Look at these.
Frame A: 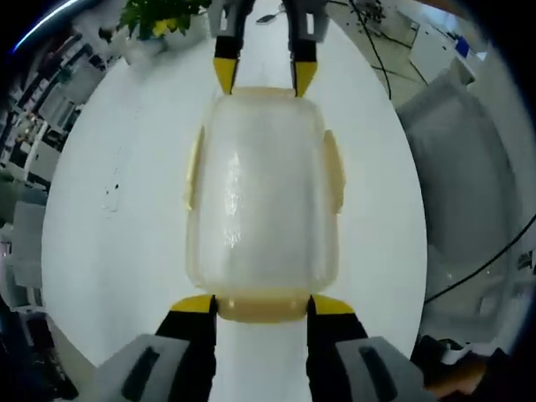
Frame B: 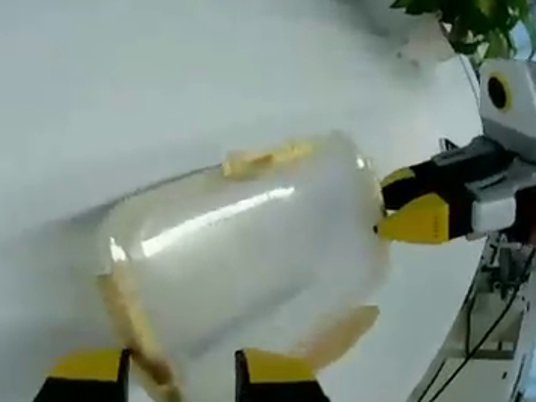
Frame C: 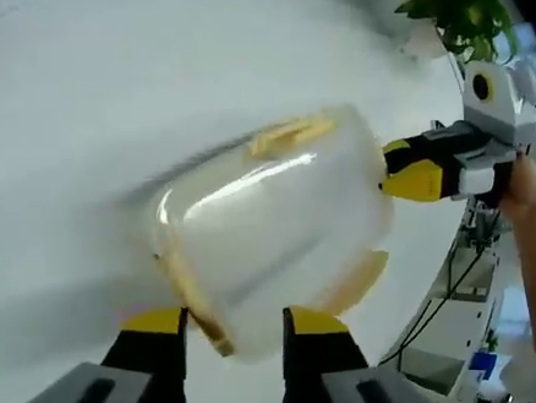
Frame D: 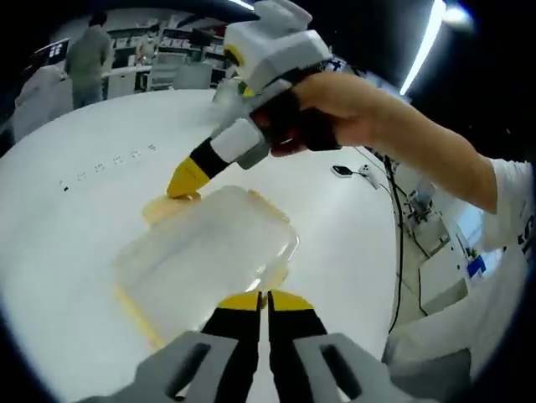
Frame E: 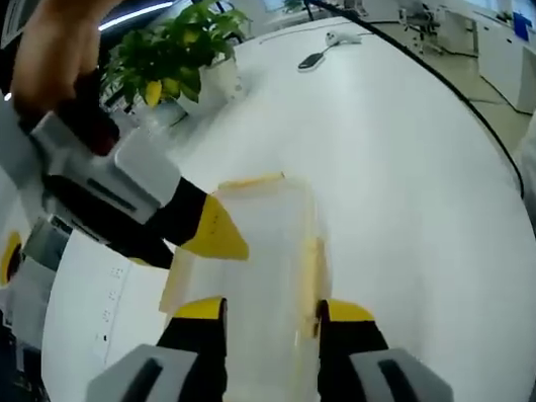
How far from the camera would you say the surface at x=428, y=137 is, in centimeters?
Roughly 20.5 cm.
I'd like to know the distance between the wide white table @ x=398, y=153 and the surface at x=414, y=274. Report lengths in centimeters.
The distance is about 14.1 cm.
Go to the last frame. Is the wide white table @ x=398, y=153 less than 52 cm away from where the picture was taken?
Yes
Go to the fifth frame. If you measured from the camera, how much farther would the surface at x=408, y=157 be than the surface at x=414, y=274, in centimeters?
Roughly 6.3 cm.
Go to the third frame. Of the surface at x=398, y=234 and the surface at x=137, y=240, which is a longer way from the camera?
Looks like the surface at x=398, y=234.
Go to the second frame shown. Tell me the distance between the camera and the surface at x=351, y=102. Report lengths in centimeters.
That's 34.8 cm.
